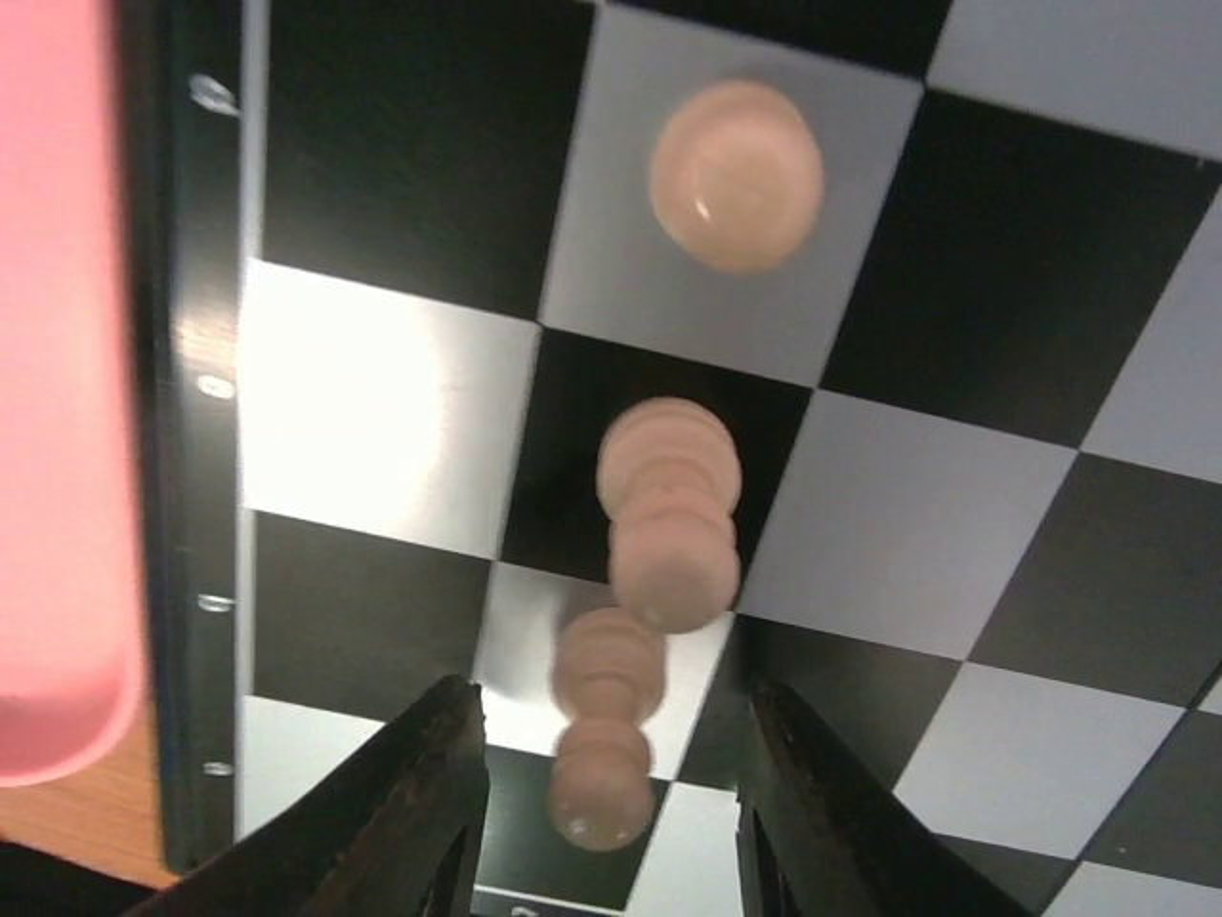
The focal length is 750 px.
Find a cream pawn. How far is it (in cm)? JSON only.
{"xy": [610, 746], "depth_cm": 8.0}
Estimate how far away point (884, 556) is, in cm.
9.2
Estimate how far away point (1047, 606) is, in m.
0.094
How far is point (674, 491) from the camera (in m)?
0.070
